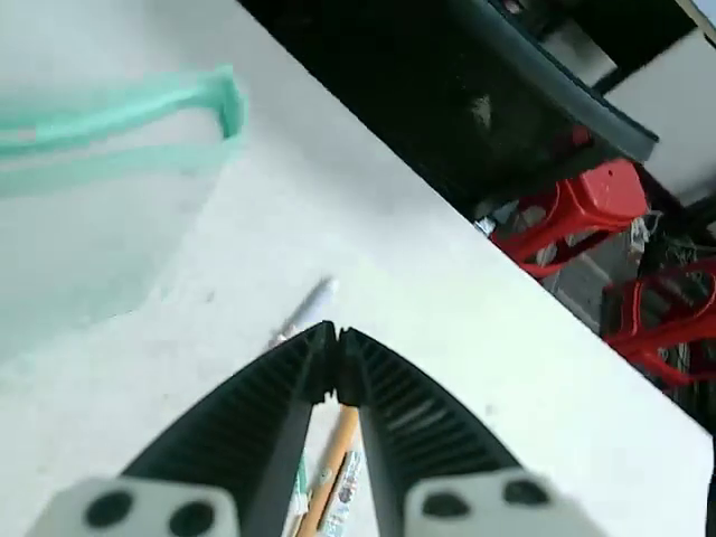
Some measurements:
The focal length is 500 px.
From the camera's viewpoint, the farther of the spot at <119, 124> and the spot at <69, 342> is the spot at <119, 124>.
From the lens, the spot at <550, 233> is about 133.0cm away.
Relative to the camera, the spot at <213, 43> sits at a depth of 47.2cm.
The spot at <463, 478> is at a depth of 8.6cm.
Seen from the camera, the spot at <680, 214> lies at a depth of 221.6cm.
From the look of it, the spot at <199, 126> is 43.7cm from the camera.
Measured point to point, the spot at <119, 124> and the spot at <69, 342> are 17.7cm apart.
